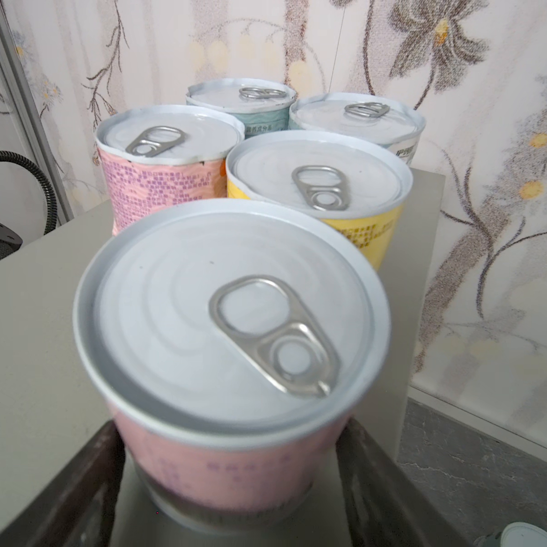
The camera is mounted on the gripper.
### Along the approach axis only, how far from the fingertips to the yellow can seen at [314, 189] in centimeters? Format: JSON
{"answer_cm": 5.6}

### How far are the gripper fingertips from the pink can seen at [230, 332] in centimeters? Format: JSON
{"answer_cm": 4.5}

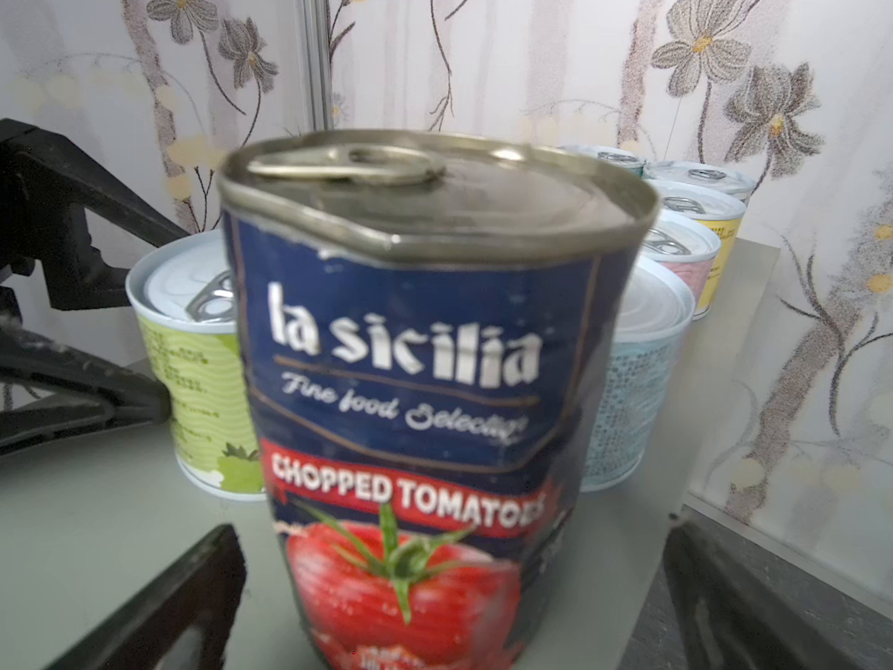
### How far are the gripper fingertips from the taller tomato can seen at [422, 370] in centimeters? Format: JSON
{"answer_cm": 5.7}

